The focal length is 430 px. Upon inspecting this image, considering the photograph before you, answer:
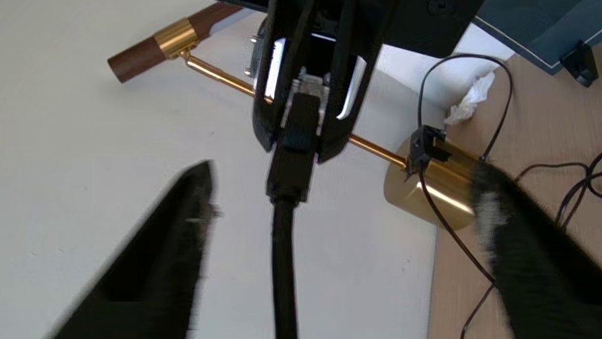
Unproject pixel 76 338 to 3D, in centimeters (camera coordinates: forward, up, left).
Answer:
(7.2, -2.9, 3.8)

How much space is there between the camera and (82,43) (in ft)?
1.89

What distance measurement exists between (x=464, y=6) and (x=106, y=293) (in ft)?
0.51

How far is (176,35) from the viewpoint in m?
0.55

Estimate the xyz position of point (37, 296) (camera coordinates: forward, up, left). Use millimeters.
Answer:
(409, -122, 253)

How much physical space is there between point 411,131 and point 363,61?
63.4cm

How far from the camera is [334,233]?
0.58 metres

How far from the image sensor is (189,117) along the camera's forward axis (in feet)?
1.94

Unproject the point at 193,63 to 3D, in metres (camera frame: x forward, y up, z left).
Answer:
(0.560, 0.136, 0.138)

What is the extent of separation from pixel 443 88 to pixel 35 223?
2.157 ft

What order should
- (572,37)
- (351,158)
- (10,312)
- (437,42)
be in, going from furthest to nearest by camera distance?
(351,158) → (572,37) → (10,312) → (437,42)

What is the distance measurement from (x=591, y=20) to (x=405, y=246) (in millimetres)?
354

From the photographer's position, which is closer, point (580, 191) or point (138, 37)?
point (580, 191)

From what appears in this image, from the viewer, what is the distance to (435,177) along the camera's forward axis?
563 millimetres

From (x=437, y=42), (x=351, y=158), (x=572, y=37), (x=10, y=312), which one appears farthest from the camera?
(x=351, y=158)

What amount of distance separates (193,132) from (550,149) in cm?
44.7

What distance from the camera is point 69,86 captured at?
54.1cm

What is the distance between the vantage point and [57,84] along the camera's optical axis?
536 millimetres

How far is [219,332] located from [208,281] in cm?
5.8

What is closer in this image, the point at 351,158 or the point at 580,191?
the point at 580,191

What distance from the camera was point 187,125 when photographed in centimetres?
58.3

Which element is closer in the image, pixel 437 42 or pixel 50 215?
pixel 437 42

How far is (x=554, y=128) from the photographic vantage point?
1.708 feet
